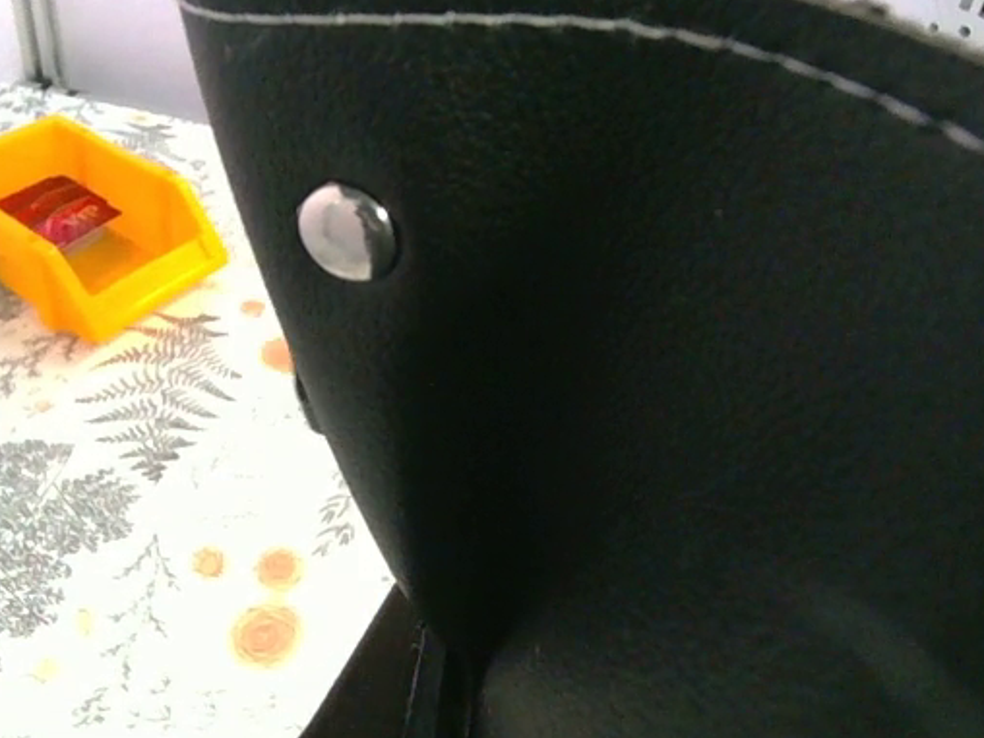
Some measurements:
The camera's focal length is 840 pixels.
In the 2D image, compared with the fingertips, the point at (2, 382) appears higher.
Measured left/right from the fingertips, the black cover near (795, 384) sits 1.8 centimeters to the right.
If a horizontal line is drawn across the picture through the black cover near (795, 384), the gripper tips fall below it.
